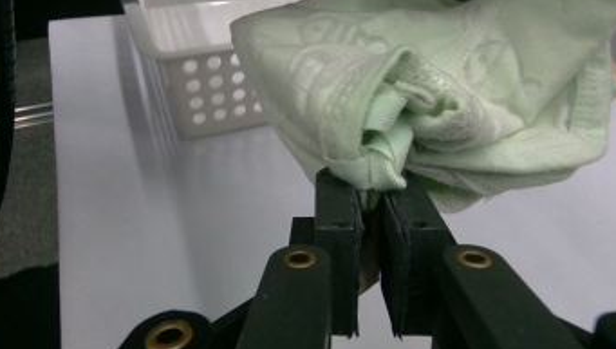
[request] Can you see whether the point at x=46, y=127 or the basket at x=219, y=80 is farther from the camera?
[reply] the point at x=46, y=127
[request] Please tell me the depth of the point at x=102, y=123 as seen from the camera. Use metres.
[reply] About 0.306 metres from the camera.
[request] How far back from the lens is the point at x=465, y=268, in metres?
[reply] 0.066 metres or so.
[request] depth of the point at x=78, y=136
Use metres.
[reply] About 0.296 metres.
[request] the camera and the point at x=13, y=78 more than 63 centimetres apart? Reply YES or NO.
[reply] NO
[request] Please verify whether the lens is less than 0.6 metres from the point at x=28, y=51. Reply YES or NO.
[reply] NO
